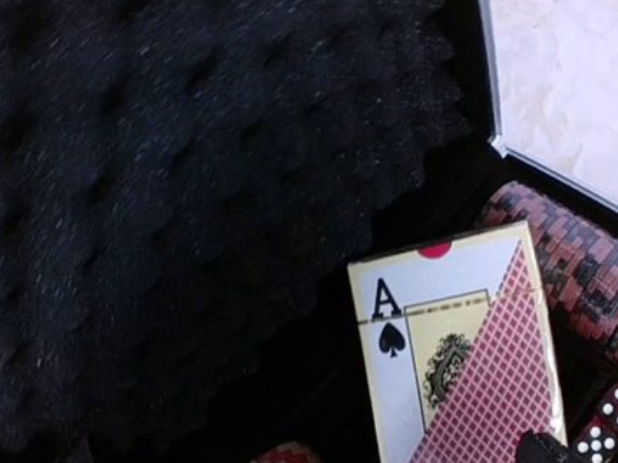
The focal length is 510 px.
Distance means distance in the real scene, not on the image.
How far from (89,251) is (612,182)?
22.0cm

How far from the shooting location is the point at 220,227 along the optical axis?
0.459 feet

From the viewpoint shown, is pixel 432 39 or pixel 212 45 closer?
pixel 212 45

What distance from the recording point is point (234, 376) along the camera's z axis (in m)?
0.20

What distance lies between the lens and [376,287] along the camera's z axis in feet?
0.57

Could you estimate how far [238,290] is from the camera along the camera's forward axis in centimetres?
16.5

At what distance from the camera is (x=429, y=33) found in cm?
15.5

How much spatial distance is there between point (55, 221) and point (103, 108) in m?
0.03

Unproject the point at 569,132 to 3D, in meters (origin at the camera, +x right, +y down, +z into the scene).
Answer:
(0.134, -0.050, 0.233)

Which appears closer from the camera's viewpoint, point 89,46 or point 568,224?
point 89,46

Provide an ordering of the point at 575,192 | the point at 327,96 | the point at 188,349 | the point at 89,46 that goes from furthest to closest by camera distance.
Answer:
the point at 575,192 → the point at 188,349 → the point at 327,96 → the point at 89,46

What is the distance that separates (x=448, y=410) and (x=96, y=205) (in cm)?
12.5

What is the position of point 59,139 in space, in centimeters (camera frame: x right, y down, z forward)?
(-4.9, -1.8, 9.1)

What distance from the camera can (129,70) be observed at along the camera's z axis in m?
0.09

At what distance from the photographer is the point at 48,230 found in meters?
0.10

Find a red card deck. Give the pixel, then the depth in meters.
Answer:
(459,364), 0.158 meters

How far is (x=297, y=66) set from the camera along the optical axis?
0.408 ft

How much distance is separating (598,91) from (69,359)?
26.9cm
